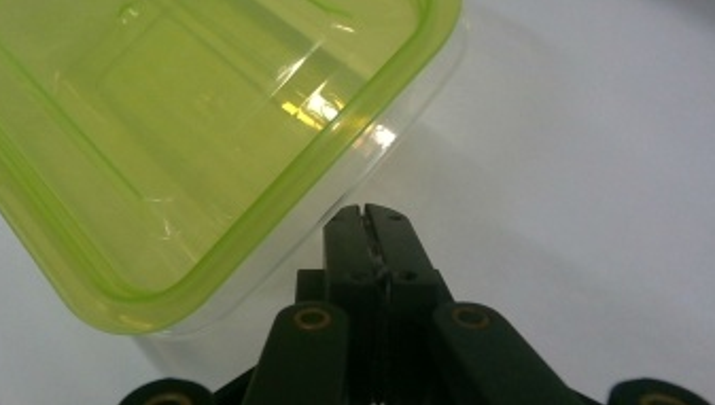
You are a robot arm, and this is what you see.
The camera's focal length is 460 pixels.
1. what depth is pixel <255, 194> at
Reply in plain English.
Depth: 6.1 inches.
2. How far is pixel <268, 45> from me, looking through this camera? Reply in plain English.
Roughly 6.8 inches.
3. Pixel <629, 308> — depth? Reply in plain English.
5.2 inches or so.
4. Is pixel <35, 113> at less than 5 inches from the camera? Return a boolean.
False
